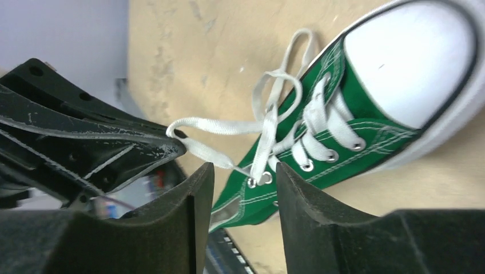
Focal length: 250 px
> Quick sanity check: is the shoe at (386, 95) closer than 50 mm to the end effector tips? Yes or no?
No
